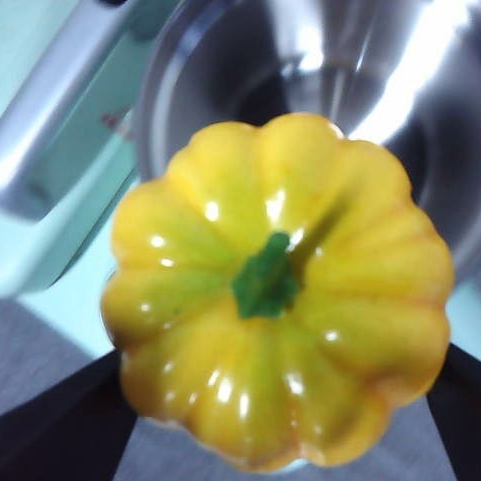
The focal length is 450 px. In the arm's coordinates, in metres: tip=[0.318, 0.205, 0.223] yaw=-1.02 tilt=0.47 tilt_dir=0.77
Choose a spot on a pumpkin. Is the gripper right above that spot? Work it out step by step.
Pumpkin: at (277, 286)
Going straight down, the gripper lands at: (287, 347)
Error right in the picture ≈ 0.001 m
Error up in the picture ≈ 0.017 m
Picture right, in the arm's axes = (cos(yaw), sin(yaw)) = (cos(-1.02), sin(-1.02)) = (0.523, -0.852)
Picture up, in the arm's axes = (-sin(yaw), cos(yaw)) = (0.852, 0.523)
Move = error right × picture right + error up × picture up = 0.001 × (0.523, -0.852) + 0.017 × (0.852, 0.523) = (0.015, 0.008) m
New position = tip + move = (0.318, 0.205) + (0.015, 0.008) = (0.333, 0.213) m
Distance to move = √(0.015² + 0.008²) = 0.017 m
Lined up (within 0.02 m)? 0.017 < 0.02, so yes
